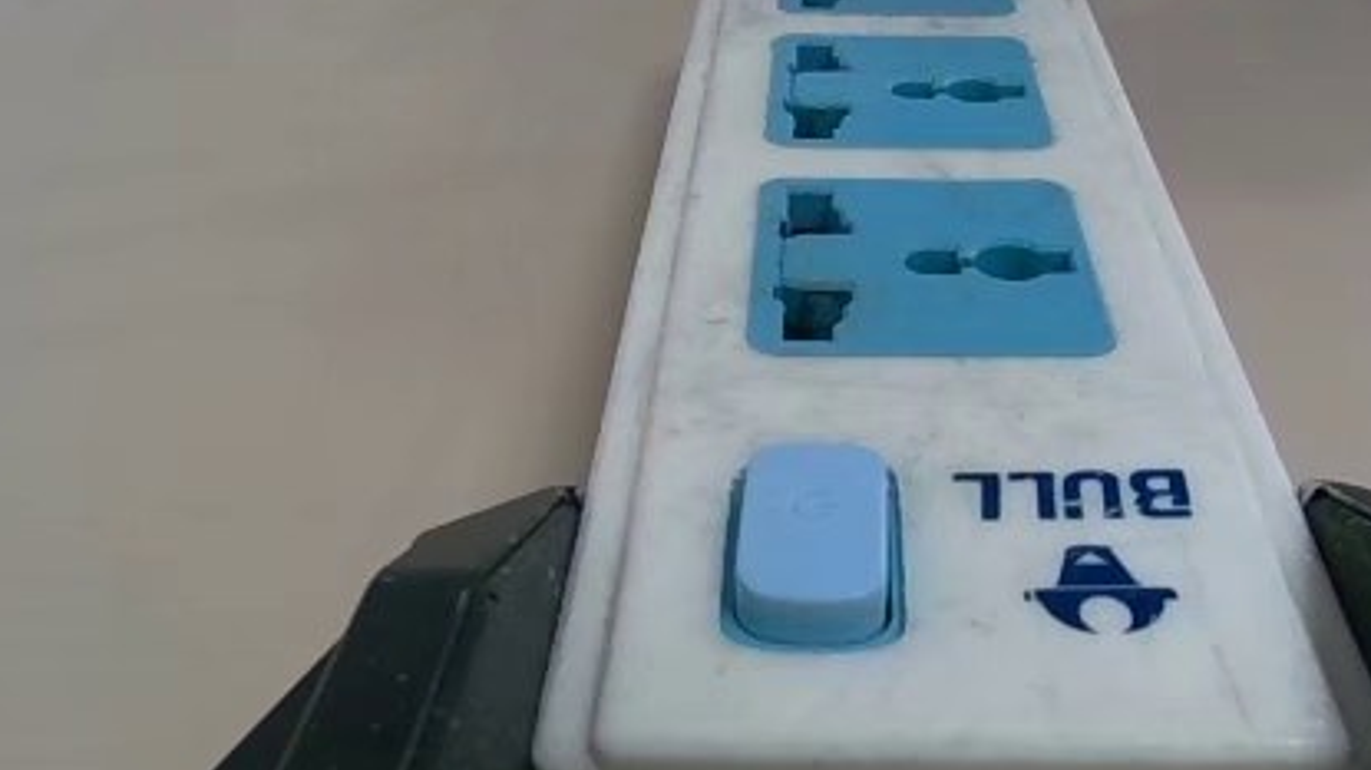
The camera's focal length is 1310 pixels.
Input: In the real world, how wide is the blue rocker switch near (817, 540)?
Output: about 11 mm
